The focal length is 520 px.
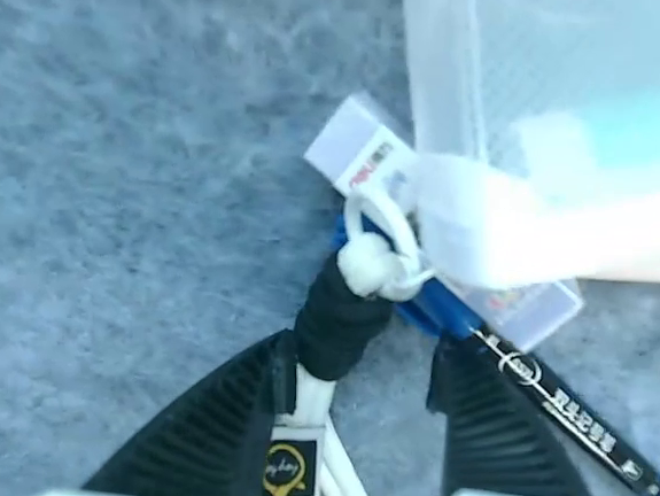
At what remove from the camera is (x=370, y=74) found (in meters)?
0.11

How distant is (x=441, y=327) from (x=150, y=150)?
0.08 meters

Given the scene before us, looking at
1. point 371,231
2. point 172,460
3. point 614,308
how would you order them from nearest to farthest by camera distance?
point 172,460 < point 371,231 < point 614,308

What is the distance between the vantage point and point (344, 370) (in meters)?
0.12

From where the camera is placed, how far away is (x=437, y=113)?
11.1 centimetres

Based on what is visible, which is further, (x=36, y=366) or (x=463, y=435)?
(x=36, y=366)

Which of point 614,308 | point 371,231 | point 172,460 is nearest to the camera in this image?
point 172,460

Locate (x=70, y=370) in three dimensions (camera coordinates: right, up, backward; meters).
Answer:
(-0.070, -0.033, -0.141)

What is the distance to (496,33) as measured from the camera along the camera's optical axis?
0.10 meters

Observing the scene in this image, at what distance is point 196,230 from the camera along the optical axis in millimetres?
125

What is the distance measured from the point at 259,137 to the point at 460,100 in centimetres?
4.4

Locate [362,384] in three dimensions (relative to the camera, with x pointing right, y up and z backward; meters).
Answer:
(0.009, -0.037, -0.139)

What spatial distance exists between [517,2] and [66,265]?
0.12 metres

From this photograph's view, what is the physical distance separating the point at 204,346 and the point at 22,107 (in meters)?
0.07

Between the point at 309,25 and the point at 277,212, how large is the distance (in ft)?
0.14

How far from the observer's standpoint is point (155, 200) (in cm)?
12.2

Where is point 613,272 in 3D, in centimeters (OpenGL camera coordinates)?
(6.3, -0.5, -11.4)

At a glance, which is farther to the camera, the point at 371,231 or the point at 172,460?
the point at 371,231

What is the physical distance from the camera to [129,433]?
149mm

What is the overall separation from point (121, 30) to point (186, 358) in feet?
0.26

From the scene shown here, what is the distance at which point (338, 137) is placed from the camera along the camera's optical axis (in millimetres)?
102

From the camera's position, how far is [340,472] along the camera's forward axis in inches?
5.69
